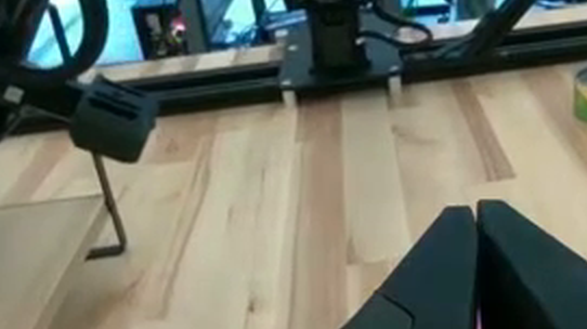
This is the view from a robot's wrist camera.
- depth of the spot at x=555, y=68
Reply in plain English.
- 0.691 m from the camera.
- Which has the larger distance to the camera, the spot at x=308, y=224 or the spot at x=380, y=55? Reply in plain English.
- The spot at x=380, y=55 sits farther back.
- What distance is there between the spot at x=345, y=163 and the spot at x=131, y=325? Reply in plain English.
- It's about 0.217 m.
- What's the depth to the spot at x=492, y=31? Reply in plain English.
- 0.698 m or so.
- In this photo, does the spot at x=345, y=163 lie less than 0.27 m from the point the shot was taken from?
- no
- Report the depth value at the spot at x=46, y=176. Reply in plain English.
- About 0.649 m.
